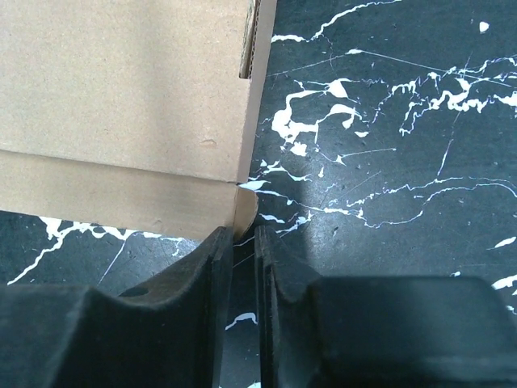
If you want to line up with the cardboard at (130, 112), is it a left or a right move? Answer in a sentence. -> To line up with the cardboard at (130, 112), the gripper must shift left.
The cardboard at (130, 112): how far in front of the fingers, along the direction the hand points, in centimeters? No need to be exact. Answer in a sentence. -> The gripper's remaining advance to be level with the cardboard at (130, 112) is 3 cm.
